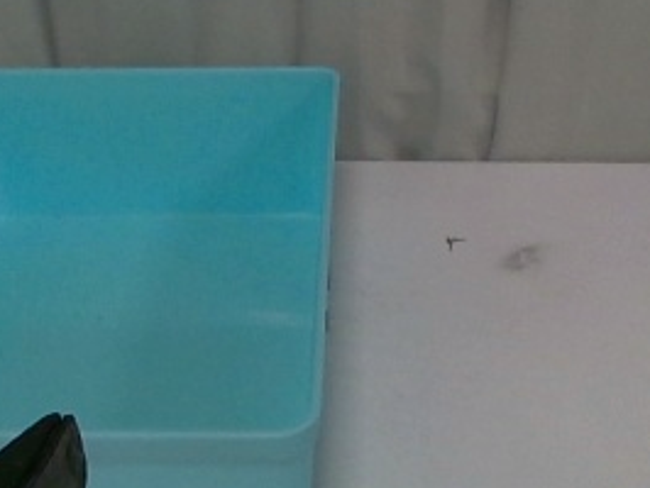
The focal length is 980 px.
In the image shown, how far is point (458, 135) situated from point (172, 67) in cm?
19.4

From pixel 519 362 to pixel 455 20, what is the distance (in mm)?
229

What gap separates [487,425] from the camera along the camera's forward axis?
471mm

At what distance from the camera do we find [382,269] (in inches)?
23.52

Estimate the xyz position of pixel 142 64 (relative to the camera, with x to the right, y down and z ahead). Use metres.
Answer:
(-0.117, -0.116, 0.634)

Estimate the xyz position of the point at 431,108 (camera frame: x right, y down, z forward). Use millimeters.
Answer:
(71, -90, 644)

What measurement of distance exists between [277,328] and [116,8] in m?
0.236

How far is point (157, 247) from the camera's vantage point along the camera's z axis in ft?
1.999

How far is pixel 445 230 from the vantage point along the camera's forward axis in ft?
2.100

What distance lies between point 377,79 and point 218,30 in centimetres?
10.7

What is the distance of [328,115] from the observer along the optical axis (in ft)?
1.793

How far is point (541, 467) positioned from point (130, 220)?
32.0 centimetres

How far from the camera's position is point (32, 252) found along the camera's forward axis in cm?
61.5

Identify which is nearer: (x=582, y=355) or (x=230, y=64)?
(x=582, y=355)

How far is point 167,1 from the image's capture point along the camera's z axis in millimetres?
613

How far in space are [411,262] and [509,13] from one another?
0.556 feet

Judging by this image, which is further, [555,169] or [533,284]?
[555,169]

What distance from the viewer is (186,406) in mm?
484

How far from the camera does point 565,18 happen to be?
0.607 metres

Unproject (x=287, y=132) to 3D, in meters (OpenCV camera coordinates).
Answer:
(-0.023, -0.068, 0.601)

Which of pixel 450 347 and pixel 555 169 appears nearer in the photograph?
pixel 450 347
